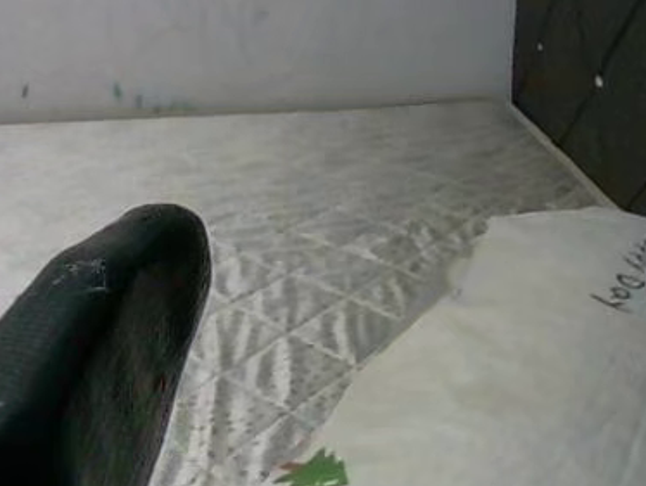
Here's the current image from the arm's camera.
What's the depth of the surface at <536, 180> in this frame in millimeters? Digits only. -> 1102
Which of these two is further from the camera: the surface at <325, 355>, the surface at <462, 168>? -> surface at <462, 168>
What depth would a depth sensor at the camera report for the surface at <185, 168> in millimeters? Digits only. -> 1209
